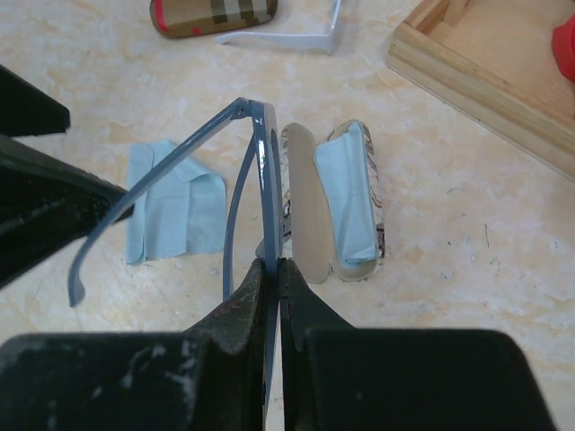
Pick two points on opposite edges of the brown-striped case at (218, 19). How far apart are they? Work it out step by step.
Physical span ≈ 14.5 cm
Edge pixels: (152, 19), (271, 19)
Apparent span = 271 − 152 = 119 px
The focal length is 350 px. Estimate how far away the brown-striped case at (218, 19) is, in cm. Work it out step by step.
Distance from the camera = focal length × physical span ÷ apparent span = 350 × 14.5 ÷ 119 = 42.6 cm
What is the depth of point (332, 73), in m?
0.418
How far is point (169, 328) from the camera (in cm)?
33.3
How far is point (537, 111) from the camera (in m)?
0.331
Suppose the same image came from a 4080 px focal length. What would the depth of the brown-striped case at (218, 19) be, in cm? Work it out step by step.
Distance from the camera = focal length × physical span ÷ apparent span = 4080 × 14.5 ÷ 119 = 497.1 cm
